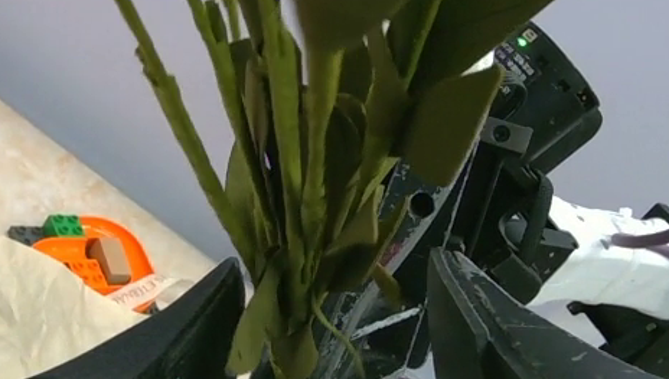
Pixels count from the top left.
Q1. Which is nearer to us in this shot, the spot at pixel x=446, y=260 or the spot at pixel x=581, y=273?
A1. The spot at pixel x=446, y=260

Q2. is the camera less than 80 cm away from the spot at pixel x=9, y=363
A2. Yes

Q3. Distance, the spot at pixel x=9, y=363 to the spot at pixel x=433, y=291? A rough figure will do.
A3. ~49 cm

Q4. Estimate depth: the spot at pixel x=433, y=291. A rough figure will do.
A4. ~14 cm

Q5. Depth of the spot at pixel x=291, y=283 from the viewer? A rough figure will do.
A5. ~13 cm

